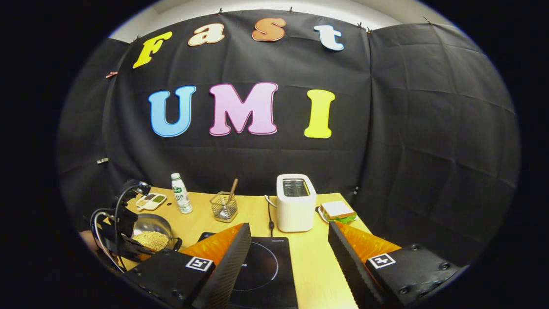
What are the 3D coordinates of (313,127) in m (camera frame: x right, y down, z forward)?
(0.228, -0.179, 0.889)

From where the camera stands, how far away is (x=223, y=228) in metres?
0.52

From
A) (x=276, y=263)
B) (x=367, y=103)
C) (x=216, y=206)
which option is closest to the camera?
(x=276, y=263)

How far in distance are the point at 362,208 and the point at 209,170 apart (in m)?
1.09

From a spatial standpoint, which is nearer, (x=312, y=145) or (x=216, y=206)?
(x=216, y=206)

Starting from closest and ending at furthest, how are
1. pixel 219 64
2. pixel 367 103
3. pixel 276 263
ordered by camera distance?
1. pixel 276 263
2. pixel 219 64
3. pixel 367 103

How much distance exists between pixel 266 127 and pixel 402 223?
1.05 m

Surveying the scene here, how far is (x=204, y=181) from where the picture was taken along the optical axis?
919 mm

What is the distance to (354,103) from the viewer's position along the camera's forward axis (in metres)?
0.87

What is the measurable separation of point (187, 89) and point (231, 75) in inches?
11.13

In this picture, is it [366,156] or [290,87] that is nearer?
[290,87]

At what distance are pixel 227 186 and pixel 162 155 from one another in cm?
50.5

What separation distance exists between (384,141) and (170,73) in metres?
1.45

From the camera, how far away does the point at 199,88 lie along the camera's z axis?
765 mm

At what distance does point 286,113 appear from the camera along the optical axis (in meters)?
0.86

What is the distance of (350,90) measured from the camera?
2.782ft

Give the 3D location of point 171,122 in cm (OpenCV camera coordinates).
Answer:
(-63.5, -22.0, 78.5)

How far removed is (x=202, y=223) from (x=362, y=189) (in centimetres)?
102.6

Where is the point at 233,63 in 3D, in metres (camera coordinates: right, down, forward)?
(-0.254, -0.603, 0.750)

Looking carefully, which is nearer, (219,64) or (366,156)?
(219,64)

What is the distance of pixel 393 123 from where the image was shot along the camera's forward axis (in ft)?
2.38

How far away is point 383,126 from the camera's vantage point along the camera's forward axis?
2.651 ft

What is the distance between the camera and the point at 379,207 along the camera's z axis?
80.8 cm
